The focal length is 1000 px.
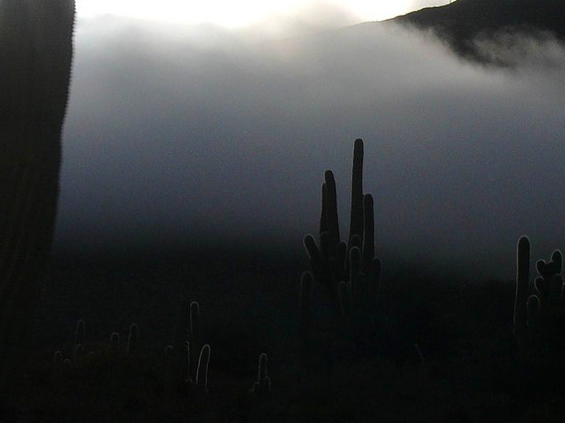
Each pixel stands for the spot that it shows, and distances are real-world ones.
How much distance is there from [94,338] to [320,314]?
11.6 metres

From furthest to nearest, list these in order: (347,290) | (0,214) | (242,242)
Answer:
(242,242) → (347,290) → (0,214)

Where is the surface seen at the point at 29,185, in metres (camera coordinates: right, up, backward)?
(-2.01, 0.21, -8.02)

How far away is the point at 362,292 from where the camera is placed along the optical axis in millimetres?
31501

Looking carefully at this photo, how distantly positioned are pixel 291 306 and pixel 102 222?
31776 millimetres

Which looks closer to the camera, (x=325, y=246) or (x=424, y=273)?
(x=325, y=246)

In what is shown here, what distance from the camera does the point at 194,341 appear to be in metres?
28.6

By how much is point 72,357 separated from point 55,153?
22942 millimetres

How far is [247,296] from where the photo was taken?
5165 cm

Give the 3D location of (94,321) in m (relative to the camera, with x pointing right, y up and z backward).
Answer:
(-8.86, -5.17, -47.58)

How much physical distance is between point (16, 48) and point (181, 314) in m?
24.0

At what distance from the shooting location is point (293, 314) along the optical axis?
4647 centimetres

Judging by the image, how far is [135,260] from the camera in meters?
61.9

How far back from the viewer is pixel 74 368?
81.4 feet

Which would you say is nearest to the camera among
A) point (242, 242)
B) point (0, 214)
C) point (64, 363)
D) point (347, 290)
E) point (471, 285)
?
point (0, 214)

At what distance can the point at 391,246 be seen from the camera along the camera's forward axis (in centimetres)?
6927

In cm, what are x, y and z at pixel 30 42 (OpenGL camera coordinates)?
(-204, 137, -811)

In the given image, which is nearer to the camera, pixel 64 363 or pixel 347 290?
pixel 64 363

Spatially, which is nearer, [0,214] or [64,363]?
[0,214]

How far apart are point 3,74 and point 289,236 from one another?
62.7m

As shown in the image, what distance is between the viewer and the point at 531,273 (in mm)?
56068

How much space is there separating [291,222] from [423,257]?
16.0 m

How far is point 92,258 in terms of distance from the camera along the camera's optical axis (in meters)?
62.0
